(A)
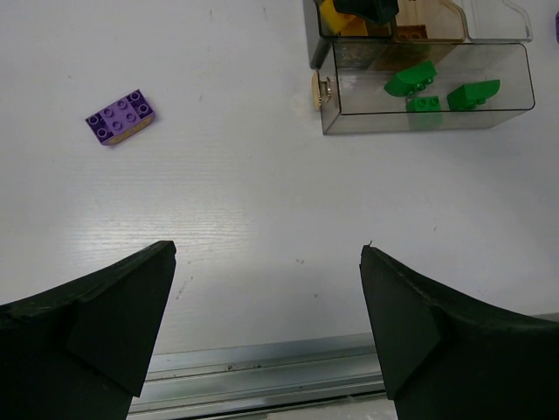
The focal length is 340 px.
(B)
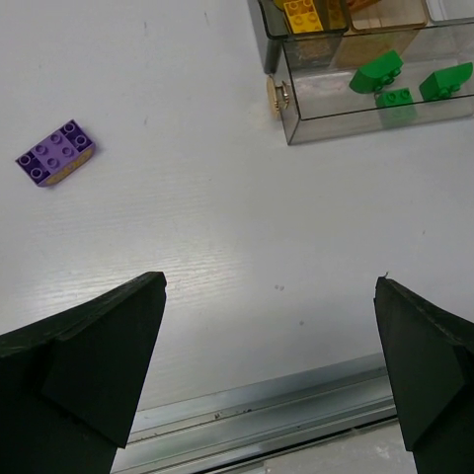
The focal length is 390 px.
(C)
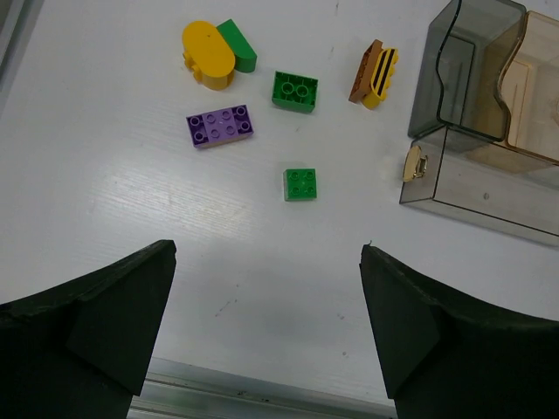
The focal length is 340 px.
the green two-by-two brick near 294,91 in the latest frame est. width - 1.9 inches
